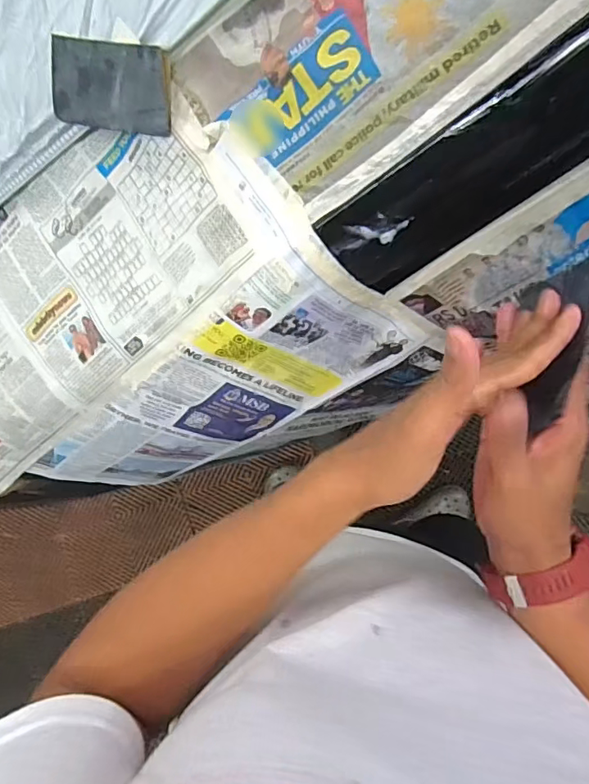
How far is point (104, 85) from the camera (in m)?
0.461
